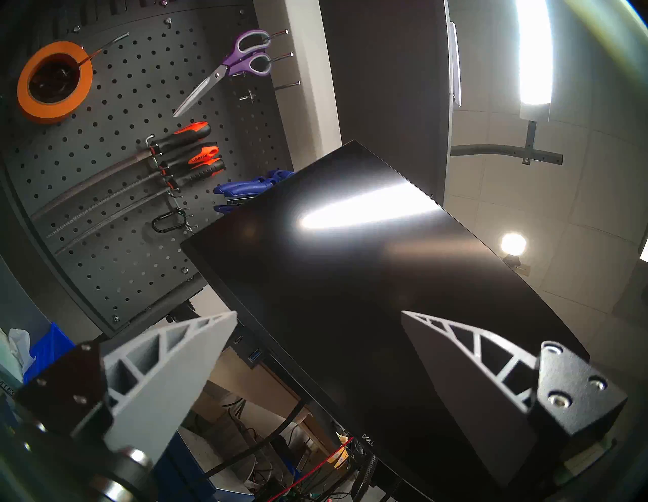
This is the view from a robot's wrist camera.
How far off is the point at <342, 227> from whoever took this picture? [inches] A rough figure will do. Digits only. 14
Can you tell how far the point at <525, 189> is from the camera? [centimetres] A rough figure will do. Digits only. 132
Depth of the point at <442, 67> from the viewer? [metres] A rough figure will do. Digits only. 0.42
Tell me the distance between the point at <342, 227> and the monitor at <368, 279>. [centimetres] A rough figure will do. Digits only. 8
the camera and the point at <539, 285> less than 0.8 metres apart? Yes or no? no
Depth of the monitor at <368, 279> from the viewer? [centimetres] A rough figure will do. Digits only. 32
